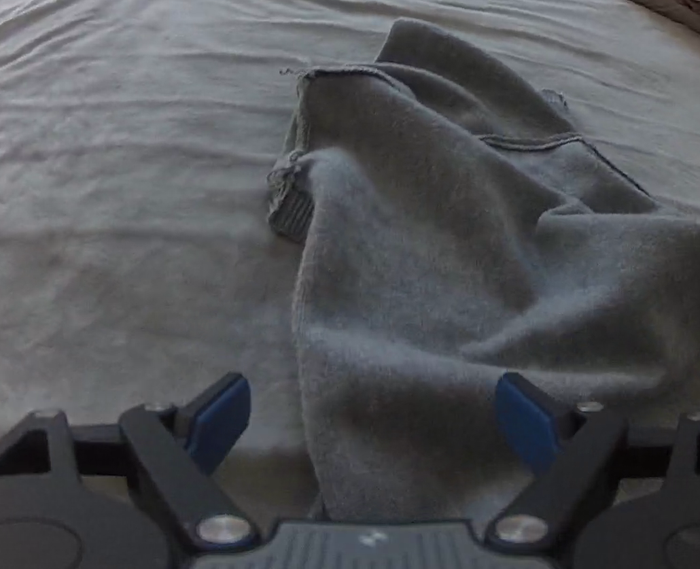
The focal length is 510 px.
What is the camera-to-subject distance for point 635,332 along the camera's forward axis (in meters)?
0.188

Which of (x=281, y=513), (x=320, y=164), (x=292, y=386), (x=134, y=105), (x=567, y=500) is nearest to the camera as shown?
(x=567, y=500)

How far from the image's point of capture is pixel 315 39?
360 mm

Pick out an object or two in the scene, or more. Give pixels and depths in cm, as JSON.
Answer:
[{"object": "grey bed sheet", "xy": [105, 88], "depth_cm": 29.7}, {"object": "grey knit garment", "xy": [480, 245], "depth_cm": 22.3}]

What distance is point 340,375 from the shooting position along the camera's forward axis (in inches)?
6.60

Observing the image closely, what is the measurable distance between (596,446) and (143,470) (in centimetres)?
7.8

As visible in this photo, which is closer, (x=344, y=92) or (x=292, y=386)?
(x=292, y=386)

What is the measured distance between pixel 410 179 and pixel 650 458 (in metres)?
0.178

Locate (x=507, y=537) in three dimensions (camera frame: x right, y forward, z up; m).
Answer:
(0.020, 0.059, -0.034)

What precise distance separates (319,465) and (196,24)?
0.359 meters

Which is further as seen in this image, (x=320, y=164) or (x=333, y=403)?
(x=320, y=164)

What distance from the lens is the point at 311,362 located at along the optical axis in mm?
172

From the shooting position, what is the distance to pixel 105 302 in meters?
0.200

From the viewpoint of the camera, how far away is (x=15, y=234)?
21.2cm

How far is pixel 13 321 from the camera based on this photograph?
0.608 ft

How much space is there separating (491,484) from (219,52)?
0.329 metres

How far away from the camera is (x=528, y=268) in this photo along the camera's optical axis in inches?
8.62

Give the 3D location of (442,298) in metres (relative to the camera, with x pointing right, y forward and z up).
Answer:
(0.038, 0.208, -0.006)
